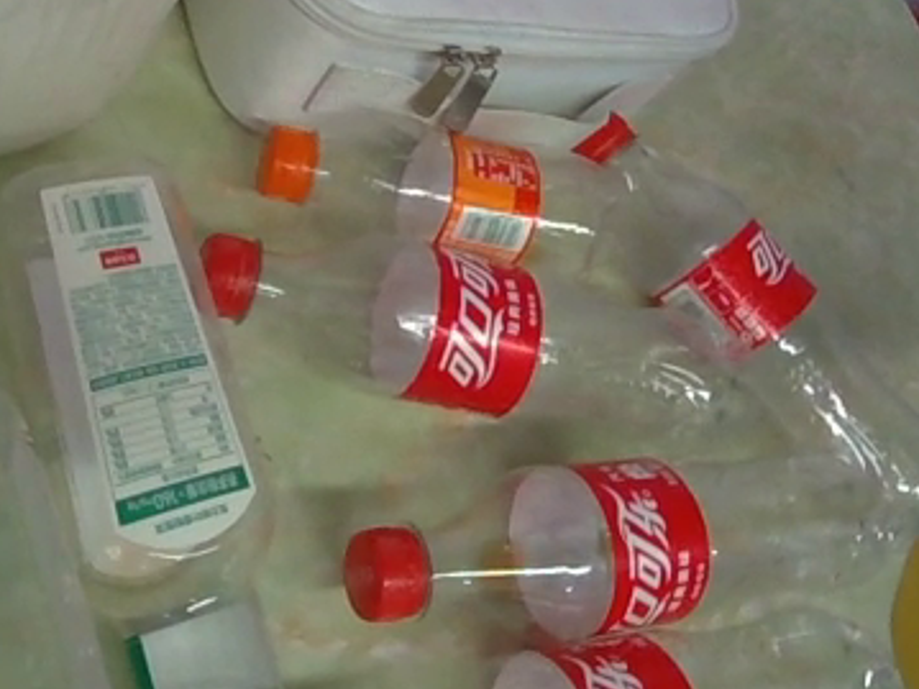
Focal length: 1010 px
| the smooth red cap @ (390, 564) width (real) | 1 inch |
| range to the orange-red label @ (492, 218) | 16 inches |
